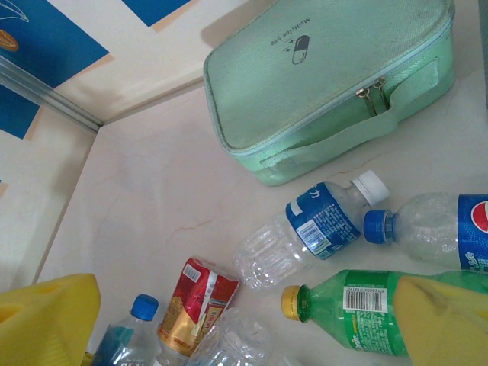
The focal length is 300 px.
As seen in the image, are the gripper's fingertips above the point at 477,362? Yes.
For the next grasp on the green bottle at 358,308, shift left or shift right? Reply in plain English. To bring the tool in line with the green bottle at 358,308, nudge it right.
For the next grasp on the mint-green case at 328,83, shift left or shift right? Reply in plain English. To bring the tool in line with the mint-green case at 328,83, nudge it right.
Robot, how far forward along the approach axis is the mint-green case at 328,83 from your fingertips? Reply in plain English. Along where the gripper points, the separation between its tips and the mint-green case at 328,83 is 23.3 cm.
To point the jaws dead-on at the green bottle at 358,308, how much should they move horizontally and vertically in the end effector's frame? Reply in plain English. To line the gripper up with the green bottle at 358,308 in its own frame, it should move 8.3 cm to the right and 10.7 cm down.
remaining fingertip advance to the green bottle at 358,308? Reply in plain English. The along-axis distance from the fingertips to the green bottle at 358,308 works out to 8.5 cm.
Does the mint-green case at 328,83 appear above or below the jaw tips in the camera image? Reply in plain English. In the camera image, the mint-green case at 328,83 is above the jaw tips.
